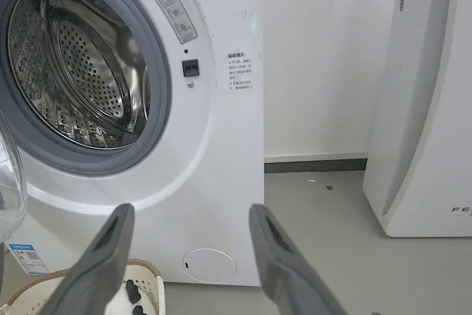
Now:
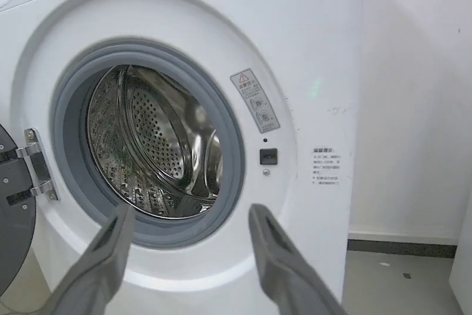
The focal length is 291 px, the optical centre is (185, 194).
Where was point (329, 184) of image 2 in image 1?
[244, 88]
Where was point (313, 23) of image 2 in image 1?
out of view
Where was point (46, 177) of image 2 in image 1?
out of view
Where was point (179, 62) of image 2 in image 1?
out of view
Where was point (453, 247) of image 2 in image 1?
[365, 160]
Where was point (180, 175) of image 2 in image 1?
[120, 113]
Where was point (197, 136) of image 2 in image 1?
[132, 70]
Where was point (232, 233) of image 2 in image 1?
[167, 150]
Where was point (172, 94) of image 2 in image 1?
[101, 26]
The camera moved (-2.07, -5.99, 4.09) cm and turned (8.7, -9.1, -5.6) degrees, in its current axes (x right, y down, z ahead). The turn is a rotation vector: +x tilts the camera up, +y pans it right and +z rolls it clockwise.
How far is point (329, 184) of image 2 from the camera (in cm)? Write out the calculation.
In image 1: (244, 88)
Lens distortion: small
Corrected for the turn = (244, 88) rotated by (-8.7, 9.1, 5.6) degrees = (299, 140)
Parallax in y = 140 - 184 = -44 px
Pixels from centre = 140 - 194 = -54 px
Depth = (focal length * move down - pixels from centre * move ahead) / parallax = (291 * (-5.99) - (-54) * 4.09) / (-44) = (-1743.09 - (-220.86)) / (-44) = -1522.23 / (-44) = 34.6 cm
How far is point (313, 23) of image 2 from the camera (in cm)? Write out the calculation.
In image 1: out of view, so can't triangulate
Depth ~ 28.8 cm
